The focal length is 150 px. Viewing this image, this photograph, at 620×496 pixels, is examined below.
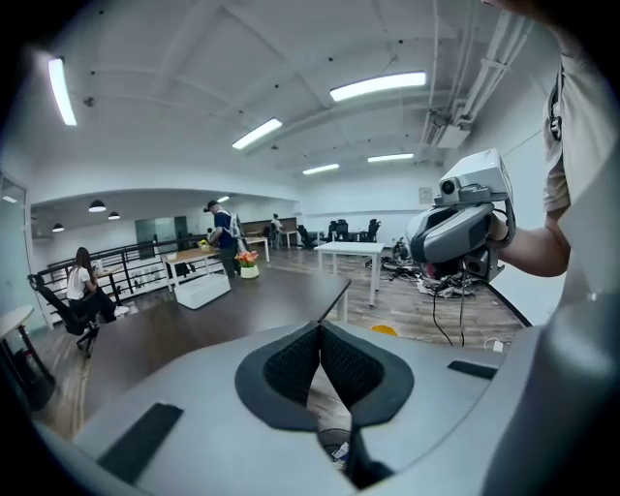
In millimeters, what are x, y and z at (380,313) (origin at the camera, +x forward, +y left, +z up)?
(1680, -793, -796)

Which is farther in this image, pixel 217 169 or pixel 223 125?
pixel 217 169

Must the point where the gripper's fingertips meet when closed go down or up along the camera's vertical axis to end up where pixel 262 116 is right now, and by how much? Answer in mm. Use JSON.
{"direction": "up", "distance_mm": 3022}

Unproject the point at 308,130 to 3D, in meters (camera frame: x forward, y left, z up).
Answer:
(2.975, 0.199, 2.890)

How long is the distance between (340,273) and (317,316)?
2.692 m

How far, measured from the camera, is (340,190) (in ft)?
18.121

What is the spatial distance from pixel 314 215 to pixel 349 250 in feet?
15.396

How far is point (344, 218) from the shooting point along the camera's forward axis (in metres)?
5.771

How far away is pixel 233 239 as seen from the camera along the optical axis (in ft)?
7.929

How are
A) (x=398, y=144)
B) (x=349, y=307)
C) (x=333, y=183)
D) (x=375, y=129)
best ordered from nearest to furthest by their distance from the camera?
1. (x=349, y=307)
2. (x=375, y=129)
3. (x=398, y=144)
4. (x=333, y=183)

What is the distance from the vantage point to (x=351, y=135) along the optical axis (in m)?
3.346

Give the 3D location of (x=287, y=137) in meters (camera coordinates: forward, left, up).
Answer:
(3.085, 0.730, 2.797)

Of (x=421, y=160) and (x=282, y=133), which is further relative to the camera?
(x=421, y=160)

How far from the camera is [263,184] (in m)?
4.661

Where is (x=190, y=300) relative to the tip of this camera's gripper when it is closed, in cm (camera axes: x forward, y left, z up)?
(45.5, 62.2, -19.4)

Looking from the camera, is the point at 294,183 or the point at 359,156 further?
the point at 294,183

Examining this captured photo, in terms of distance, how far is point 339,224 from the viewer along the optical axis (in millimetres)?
4608

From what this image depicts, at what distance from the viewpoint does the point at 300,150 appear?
412.5 cm

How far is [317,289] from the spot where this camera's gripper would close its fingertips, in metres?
0.701

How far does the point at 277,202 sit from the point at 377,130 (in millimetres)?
4639

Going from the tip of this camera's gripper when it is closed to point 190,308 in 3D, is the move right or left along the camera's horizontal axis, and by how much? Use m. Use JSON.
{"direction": "left", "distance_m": 0.641}

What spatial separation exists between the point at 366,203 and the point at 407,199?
4.851 feet

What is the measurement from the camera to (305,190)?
20.115 ft

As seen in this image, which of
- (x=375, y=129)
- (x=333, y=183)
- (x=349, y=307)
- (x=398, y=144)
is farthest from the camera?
(x=333, y=183)

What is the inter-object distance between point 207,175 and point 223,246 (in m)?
2.317

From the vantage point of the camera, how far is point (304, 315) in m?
0.561

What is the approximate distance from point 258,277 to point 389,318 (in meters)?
1.536
